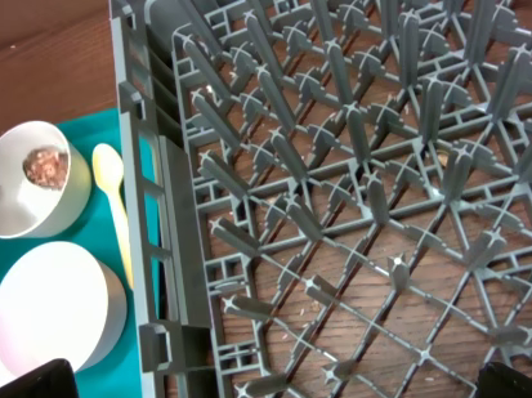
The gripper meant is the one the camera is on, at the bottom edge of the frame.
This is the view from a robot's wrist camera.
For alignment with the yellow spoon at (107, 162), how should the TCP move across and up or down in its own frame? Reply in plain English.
The alignment correction needed for the yellow spoon at (107, 162) in gripper coordinates is 0.168 m to the left and 0.040 m down.

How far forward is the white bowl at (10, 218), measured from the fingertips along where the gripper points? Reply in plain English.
Depth-wise, along the approach, the white bowl at (10, 218) lies in front of the fingers by 0.314 m.

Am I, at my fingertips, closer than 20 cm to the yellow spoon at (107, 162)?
no

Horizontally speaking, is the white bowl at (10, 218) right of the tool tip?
no

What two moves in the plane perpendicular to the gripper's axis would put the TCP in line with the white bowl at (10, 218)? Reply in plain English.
To line the gripper up with the white bowl at (10, 218) in its own frame, it should move 0.269 m to the left and 0.093 m down.

